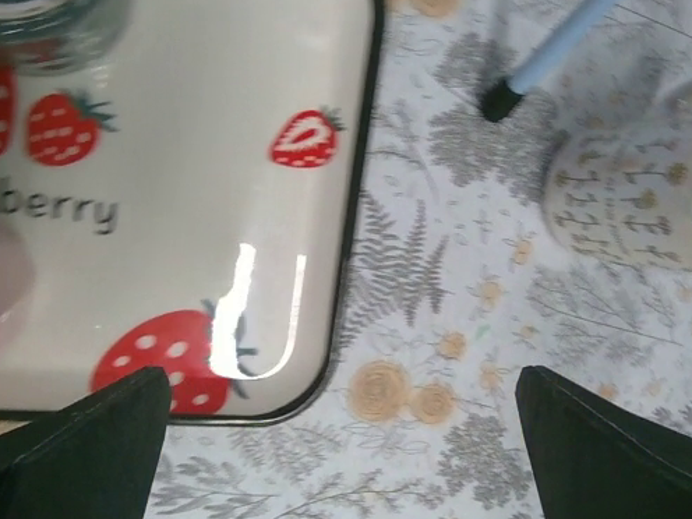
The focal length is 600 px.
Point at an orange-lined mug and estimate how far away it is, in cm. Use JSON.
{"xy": [684, 191], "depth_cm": 28.7}
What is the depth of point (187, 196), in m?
0.311
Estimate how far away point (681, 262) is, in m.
0.310
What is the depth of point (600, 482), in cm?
10.2
